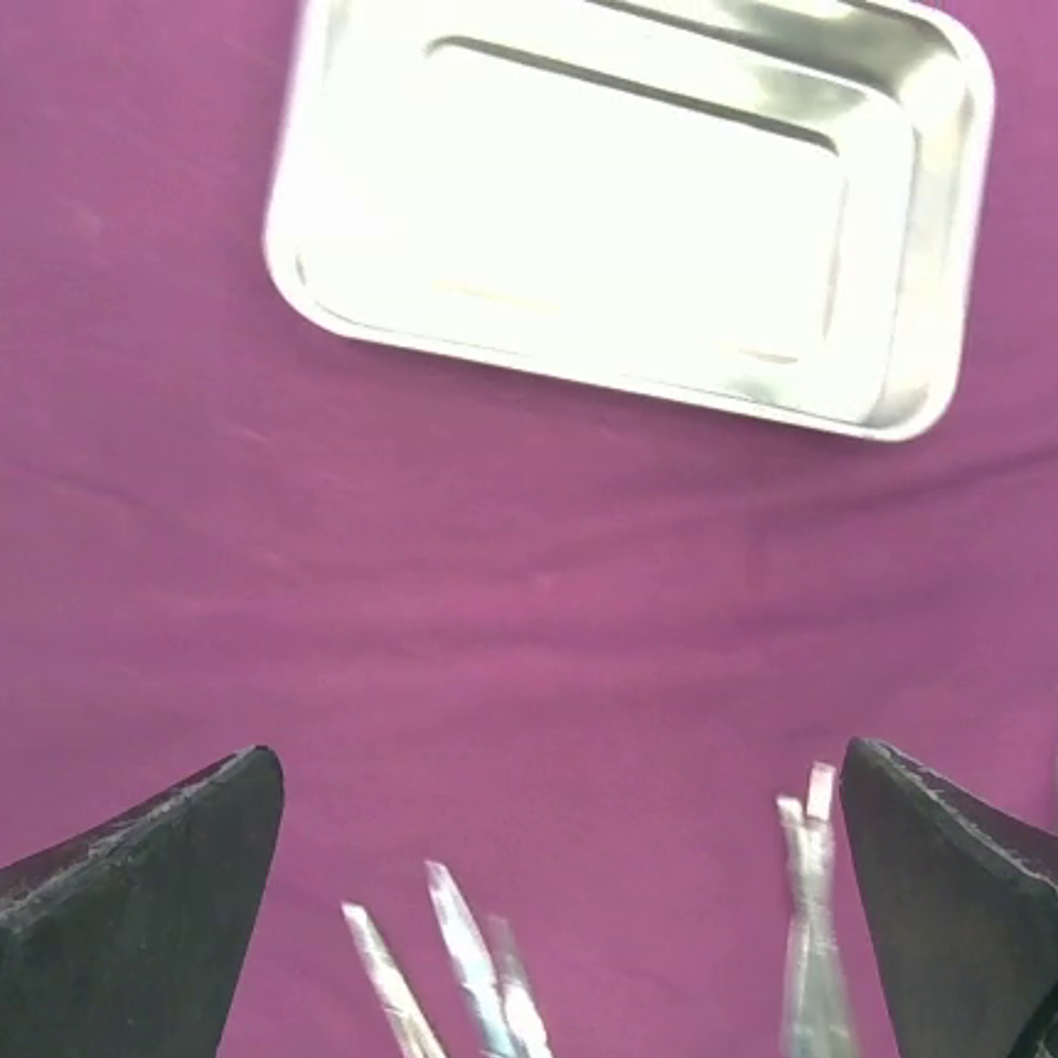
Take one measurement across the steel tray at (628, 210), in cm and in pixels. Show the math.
Actual size ≈ 25.1 cm
Edge pixels: (281, 133), (975, 232)
Size in the image = √((975 - 281)² + (232 - 133)²) = 701 px
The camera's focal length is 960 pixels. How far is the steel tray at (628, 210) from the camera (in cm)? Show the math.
Distance from the camera = focal length × actual size / size in the image = 960 × 25.1 / 701 = 34.4 cm
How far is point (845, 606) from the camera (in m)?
0.392
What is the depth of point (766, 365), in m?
0.381
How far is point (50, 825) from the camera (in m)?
0.328
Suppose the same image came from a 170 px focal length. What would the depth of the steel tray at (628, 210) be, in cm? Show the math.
Distance from the camera = focal length × actual size / size in the image = 170 × 25.1 / 701 = 6.1 cm
